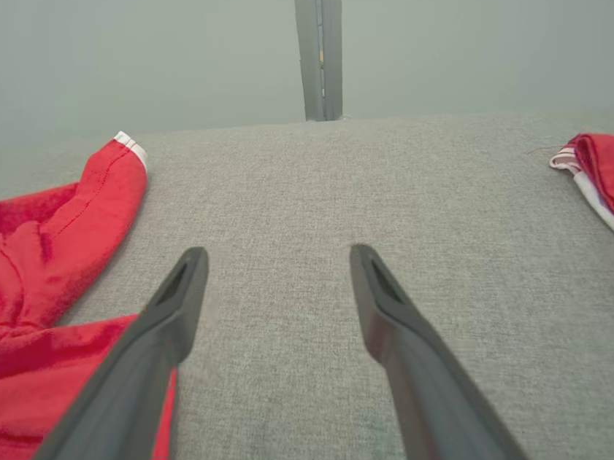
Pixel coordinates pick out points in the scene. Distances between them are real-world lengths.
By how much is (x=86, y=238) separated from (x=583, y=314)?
29.1 cm

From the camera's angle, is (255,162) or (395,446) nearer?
(395,446)

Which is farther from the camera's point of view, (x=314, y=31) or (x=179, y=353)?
(x=314, y=31)

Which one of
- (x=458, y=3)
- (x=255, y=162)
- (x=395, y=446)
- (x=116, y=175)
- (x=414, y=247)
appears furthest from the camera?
(x=458, y=3)

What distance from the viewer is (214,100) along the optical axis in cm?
70.6

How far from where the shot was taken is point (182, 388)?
17.1 cm

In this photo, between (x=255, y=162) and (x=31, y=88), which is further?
(x=31, y=88)

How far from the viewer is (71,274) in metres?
0.201

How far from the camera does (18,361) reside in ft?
0.538

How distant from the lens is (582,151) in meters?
0.257

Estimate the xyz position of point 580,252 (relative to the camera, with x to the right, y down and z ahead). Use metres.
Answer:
(0.155, 0.013, 0.220)

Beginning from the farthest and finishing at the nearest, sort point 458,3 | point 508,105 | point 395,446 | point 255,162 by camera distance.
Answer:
point 508,105
point 458,3
point 255,162
point 395,446

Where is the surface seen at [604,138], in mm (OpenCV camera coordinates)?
(189, -59, 246)

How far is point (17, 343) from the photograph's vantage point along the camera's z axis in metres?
0.163

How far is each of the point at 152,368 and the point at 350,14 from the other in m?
0.678

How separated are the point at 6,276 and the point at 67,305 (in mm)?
41

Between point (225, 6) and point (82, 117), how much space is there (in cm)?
40.0

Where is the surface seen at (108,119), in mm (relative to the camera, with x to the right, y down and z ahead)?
(-432, -242, 738)

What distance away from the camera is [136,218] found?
27.5cm

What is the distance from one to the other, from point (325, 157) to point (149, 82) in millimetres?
538

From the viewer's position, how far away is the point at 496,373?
0.170 meters

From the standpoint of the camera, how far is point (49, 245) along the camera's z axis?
0.728 ft

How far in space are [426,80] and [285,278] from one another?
593 mm
